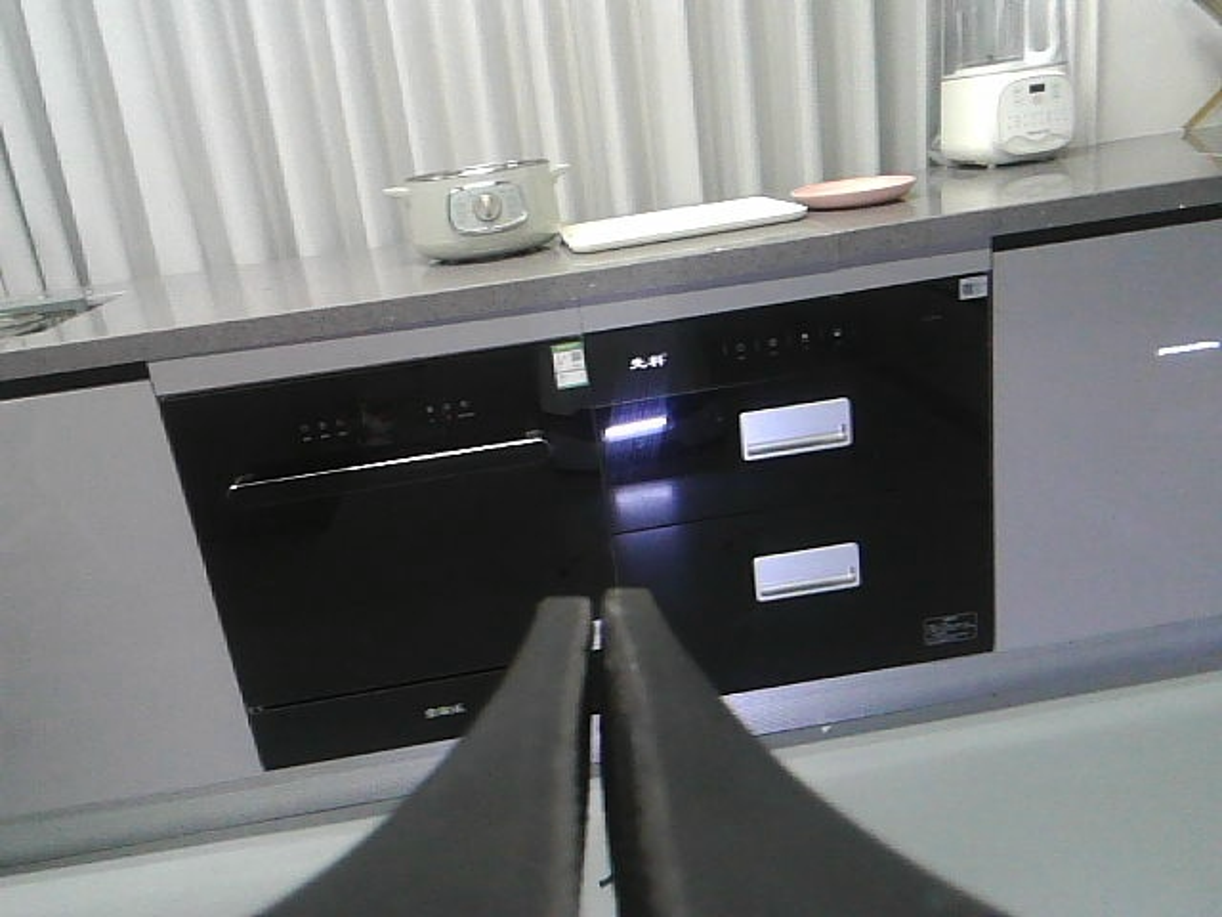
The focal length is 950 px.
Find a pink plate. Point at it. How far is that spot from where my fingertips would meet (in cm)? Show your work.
Where the fingertips would meet: pixel (590, 658), depth ≈ 12.0 cm
Pink plate: pixel (850, 191), depth ≈ 159.2 cm
Ahead = object depth − fingertip depth = 159.2 − 12.0 = 147.2 cm
Right of the fingertips ≈ 43.8 cm
Down from the fingertips ≈ -41.3 cm
Distance = √(ahead² + right² + down²) = √(147.2² + 43.8² + (-41.3)²) = 159.0 cm
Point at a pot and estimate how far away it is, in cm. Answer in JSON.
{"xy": [493, 209], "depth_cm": 153.4}
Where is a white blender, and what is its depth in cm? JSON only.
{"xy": [1007, 90], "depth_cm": 166.2}
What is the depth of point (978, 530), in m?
1.466
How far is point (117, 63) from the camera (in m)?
1.726
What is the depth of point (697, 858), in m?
0.066
